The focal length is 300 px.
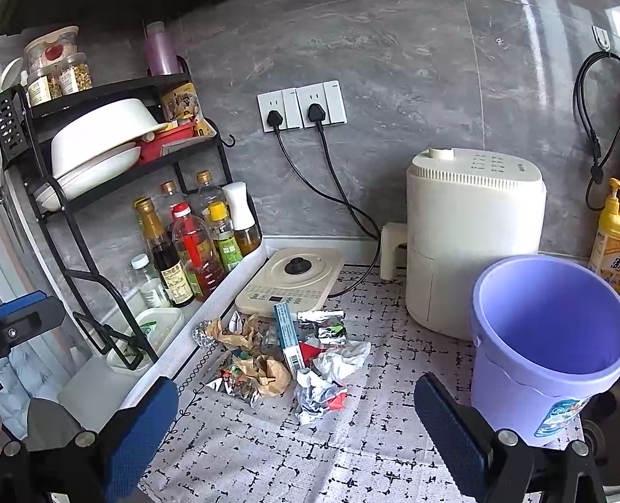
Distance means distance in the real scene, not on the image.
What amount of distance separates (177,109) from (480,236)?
0.662 meters

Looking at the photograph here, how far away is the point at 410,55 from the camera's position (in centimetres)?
42.8

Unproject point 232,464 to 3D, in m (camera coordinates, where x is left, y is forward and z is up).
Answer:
(0.093, 0.287, -0.256)

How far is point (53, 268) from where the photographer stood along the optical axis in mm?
417

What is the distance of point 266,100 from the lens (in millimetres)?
556

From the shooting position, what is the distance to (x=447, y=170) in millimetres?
327

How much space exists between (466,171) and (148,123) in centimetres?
45.0

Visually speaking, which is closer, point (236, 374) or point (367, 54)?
point (236, 374)

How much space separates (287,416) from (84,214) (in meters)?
0.540

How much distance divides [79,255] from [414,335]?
644 millimetres

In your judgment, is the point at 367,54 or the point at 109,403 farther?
the point at 367,54

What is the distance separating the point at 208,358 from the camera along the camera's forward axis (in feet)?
1.521

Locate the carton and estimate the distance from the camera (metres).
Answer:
[290,342], 0.386 metres

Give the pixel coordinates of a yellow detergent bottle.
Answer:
[619,235]

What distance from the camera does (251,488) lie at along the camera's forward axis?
258 millimetres

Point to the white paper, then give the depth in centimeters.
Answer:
(319, 391), 32.9 centimeters

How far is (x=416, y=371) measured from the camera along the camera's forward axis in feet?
1.240

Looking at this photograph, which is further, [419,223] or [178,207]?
[178,207]

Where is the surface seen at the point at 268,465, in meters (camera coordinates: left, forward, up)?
(0.046, 0.284, -0.249)

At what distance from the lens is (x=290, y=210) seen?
2.231ft
